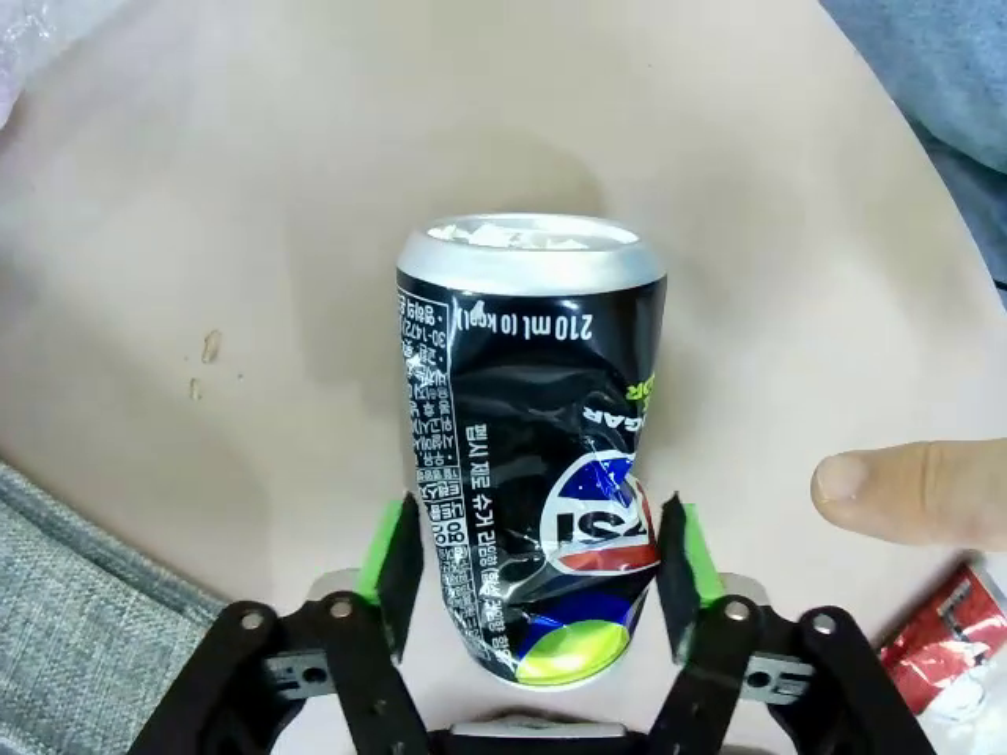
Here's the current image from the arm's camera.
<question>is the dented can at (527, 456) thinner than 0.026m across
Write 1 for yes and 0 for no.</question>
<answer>0</answer>
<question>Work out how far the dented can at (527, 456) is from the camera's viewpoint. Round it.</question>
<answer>Approximately 11cm.</answer>
